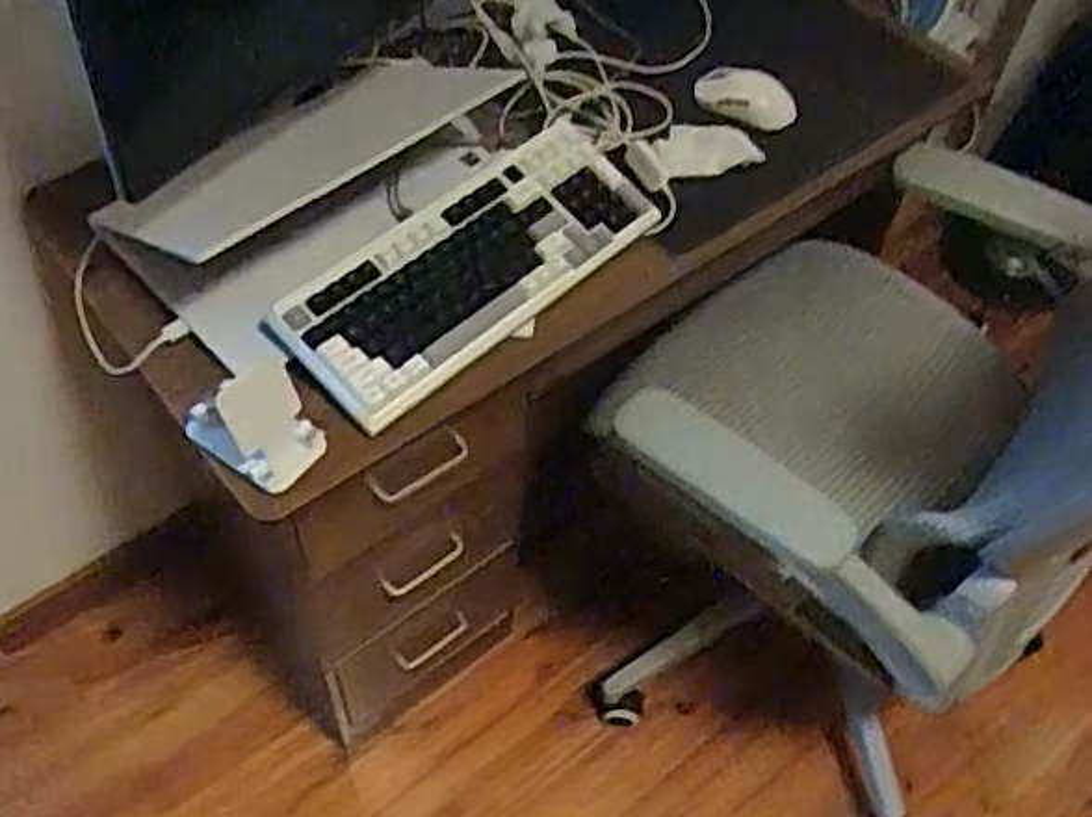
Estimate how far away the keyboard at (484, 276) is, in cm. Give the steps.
Endpoints: (314, 379), (615, 165)
True size ≈ 34.9 cm
Size in pixels = √((615 - 314)² + (379 - 165)²) = 369 px
Focal length ≈ 1050 px
Distance from the camera = focal length × true size / size in pixels = 1050 × 34.9 / 369 = 99.3 cm
